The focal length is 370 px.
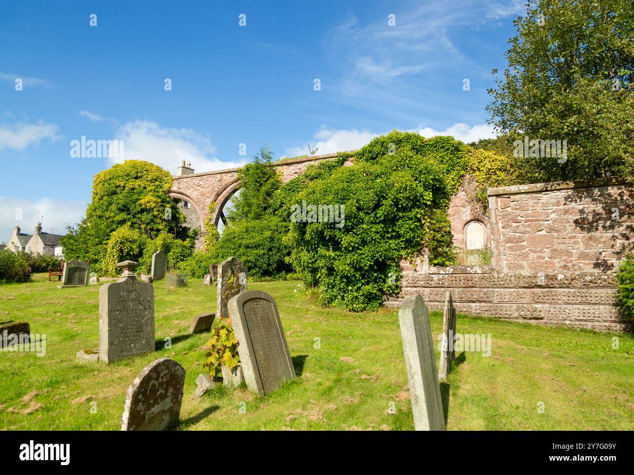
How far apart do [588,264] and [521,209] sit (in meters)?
2.12

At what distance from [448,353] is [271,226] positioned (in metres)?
15.2

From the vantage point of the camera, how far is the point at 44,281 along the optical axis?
18.5 meters

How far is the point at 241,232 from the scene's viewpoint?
66.2 feet

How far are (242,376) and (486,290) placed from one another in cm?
714

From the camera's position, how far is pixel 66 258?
83.9ft

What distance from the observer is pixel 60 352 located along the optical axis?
7.09 m

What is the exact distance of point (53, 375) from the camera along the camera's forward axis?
5736mm

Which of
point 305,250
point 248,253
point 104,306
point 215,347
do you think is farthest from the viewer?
point 248,253

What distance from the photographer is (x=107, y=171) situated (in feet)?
83.8

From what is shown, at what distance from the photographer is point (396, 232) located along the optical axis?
1099 centimetres

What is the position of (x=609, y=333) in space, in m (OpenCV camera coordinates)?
(6.53, 2.15, 8.16)

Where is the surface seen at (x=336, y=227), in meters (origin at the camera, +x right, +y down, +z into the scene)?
(0.60, -0.31, 11.08)

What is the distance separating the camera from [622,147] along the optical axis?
25.6ft

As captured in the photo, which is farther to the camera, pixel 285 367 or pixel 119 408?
pixel 285 367

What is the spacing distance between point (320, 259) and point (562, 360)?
6.73m

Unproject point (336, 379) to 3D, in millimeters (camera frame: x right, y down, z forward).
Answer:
(306, 2180, 5625)

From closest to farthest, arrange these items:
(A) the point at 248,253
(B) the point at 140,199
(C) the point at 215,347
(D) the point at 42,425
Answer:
(D) the point at 42,425, (C) the point at 215,347, (A) the point at 248,253, (B) the point at 140,199

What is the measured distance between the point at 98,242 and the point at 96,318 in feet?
54.8

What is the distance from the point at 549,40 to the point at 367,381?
11.7 metres

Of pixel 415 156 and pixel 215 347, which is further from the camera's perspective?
pixel 415 156

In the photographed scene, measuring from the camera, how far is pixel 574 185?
9.74 m

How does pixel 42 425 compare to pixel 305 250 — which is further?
pixel 305 250
